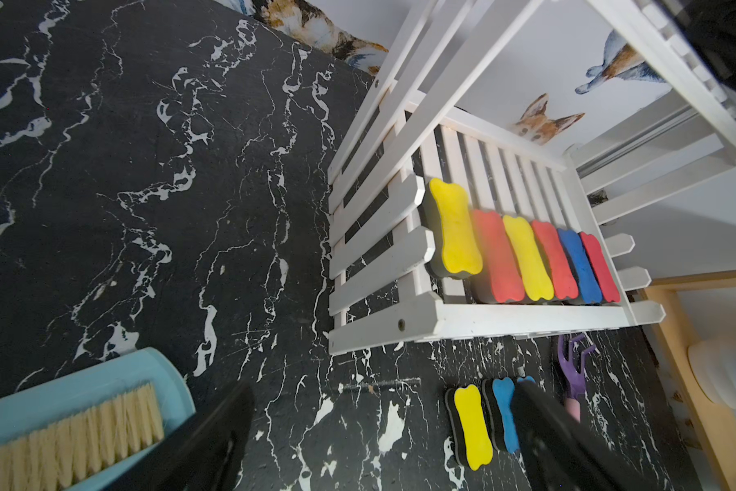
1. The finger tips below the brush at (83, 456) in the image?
No.
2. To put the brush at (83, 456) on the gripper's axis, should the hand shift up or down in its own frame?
It's down.
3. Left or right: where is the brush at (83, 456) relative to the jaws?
Left, that's it.
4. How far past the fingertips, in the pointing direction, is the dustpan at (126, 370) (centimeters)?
The dustpan at (126, 370): 7.4cm.
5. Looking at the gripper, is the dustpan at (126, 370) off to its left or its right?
Left!
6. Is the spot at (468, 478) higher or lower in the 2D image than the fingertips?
In the 2D image, the spot at (468, 478) appears lower than the fingertips.
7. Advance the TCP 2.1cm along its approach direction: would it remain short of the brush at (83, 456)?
yes
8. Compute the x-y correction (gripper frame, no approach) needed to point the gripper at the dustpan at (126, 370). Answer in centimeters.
Go 18.4cm left and 7.9cm down.
